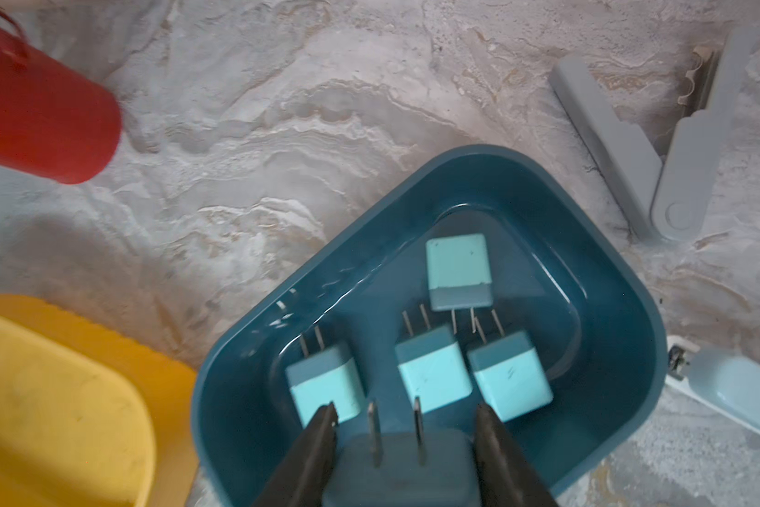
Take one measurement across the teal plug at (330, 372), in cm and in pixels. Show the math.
Actual size: about 4.5 cm
Edges: (289, 385), (355, 366)
Size in pixels = sqrt((355 - 289)^2 + (385 - 366)^2) = 69 px
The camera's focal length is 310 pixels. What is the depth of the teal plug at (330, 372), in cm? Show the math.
Depth = focal length * actual size / size in pixels = 310 * 4.5 / 69 = 20.2 cm
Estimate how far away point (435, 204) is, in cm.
22.3
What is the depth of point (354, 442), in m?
0.09
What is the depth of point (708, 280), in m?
0.21
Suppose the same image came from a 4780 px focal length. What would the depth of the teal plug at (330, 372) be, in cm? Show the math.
Depth = focal length * actual size / size in pixels = 4780 * 4.5 / 69 = 311.7 cm
